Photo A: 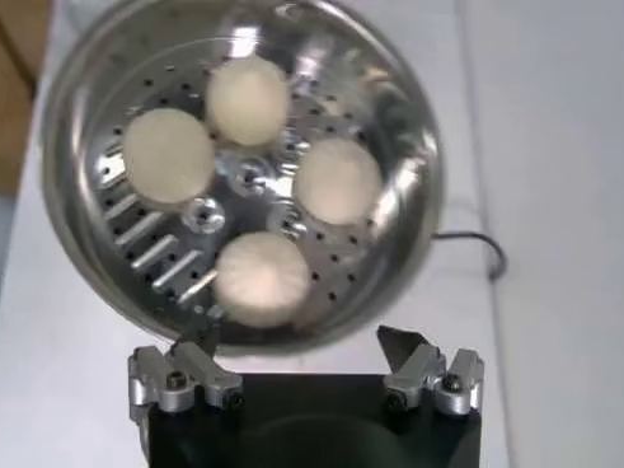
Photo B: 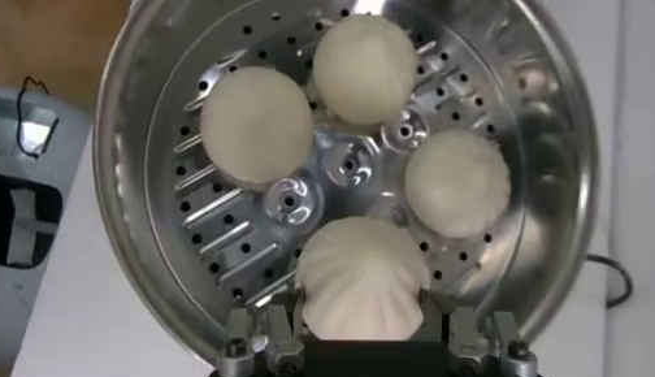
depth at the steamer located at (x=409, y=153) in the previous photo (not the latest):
0.354 m
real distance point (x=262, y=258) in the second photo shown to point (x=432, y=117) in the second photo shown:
0.166 m
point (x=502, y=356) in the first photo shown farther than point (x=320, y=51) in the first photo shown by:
0.160 m
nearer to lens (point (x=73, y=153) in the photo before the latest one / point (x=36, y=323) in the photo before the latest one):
point (x=73, y=153) in the photo before the latest one
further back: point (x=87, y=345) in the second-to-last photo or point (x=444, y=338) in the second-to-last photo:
point (x=444, y=338) in the second-to-last photo
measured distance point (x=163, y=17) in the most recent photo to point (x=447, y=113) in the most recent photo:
0.209 m
